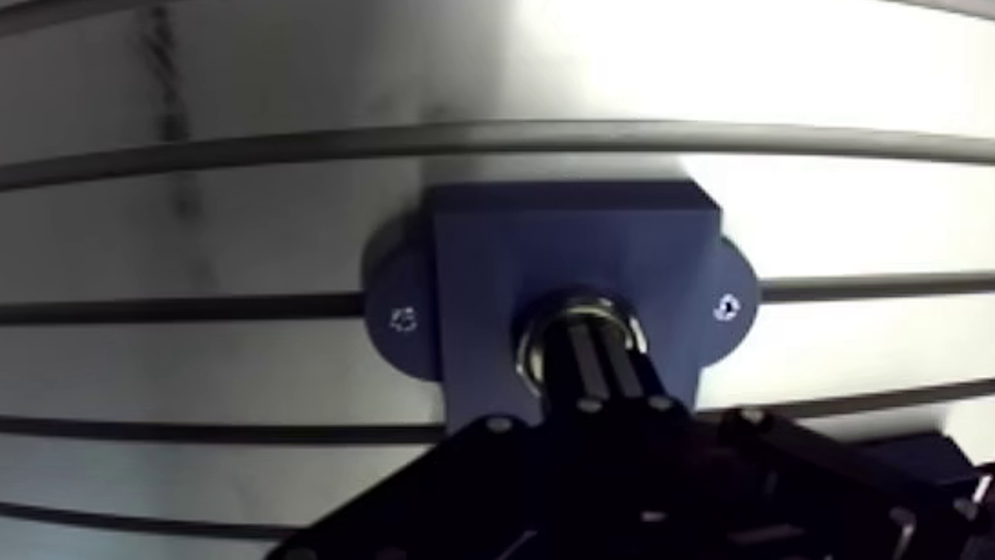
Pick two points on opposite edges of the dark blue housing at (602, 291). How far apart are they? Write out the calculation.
Physical span ≈ 11.7 cm
Edges: (363, 315), (755, 276)
Span in the image = √((755 - 363)² + (315 - 276)²) = 394 px
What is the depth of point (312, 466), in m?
0.240
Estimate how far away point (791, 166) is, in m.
0.192
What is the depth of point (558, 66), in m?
0.179
